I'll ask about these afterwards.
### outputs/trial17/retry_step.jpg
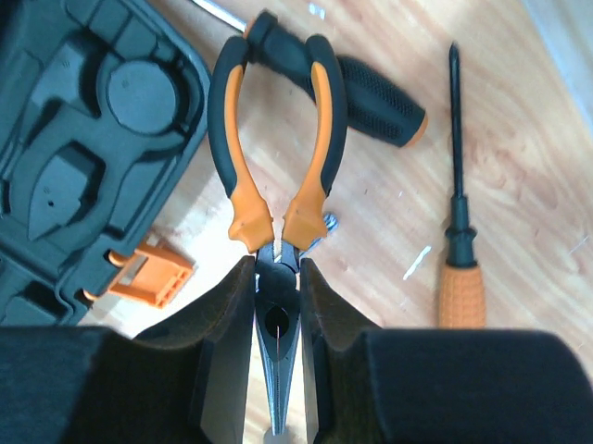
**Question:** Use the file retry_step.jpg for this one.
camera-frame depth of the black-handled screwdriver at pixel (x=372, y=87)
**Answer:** The black-handled screwdriver at pixel (x=372, y=87) sits about 16.7 cm away.

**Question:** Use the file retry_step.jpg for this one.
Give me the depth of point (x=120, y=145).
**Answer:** 18.9 cm from the camera.

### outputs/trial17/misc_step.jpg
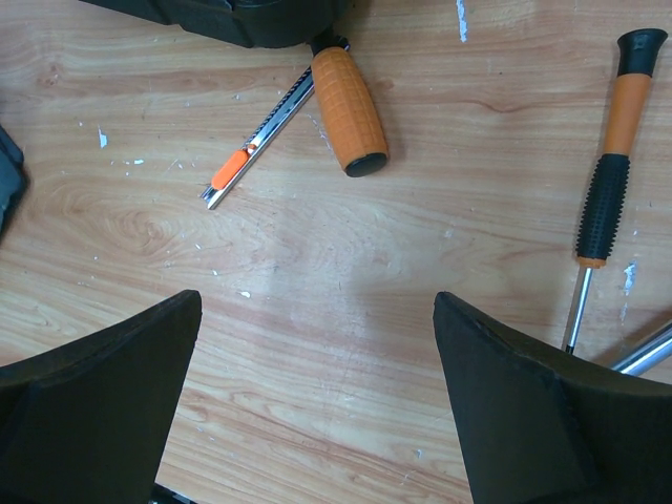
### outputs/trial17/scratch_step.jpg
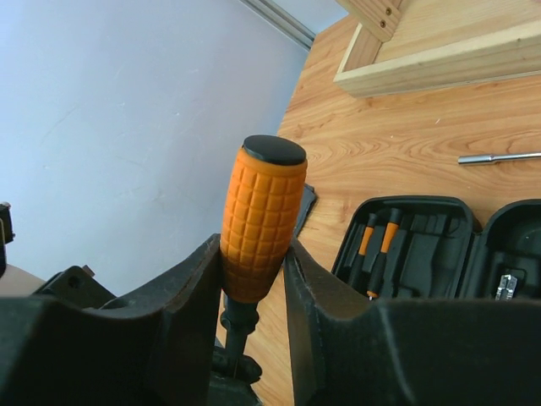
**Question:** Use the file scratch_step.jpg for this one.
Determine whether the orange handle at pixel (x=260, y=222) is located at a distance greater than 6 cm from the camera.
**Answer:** yes

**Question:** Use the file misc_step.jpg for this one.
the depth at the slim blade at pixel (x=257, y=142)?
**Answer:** Somewhere near 23.8 cm.

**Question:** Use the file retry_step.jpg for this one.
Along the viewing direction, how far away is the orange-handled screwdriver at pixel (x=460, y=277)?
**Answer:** About 21.1 cm from the camera.

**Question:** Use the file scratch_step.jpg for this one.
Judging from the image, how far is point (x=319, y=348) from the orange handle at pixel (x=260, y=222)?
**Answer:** I'd say 5.6 cm.

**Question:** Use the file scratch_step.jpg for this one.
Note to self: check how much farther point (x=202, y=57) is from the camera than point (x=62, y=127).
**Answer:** Point (x=202, y=57) is farther by 10.2 cm.

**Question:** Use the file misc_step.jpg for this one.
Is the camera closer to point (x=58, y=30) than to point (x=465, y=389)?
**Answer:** no

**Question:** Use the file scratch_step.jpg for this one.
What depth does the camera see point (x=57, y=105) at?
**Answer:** 61.4 cm, roughly.

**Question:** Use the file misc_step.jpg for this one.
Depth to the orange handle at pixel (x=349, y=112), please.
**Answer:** About 19.2 cm.

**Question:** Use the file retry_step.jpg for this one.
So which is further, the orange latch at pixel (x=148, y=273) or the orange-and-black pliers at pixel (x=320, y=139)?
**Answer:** Looks like the orange latch.

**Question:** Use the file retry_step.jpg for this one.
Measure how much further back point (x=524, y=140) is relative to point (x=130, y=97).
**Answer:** by 2.9 cm

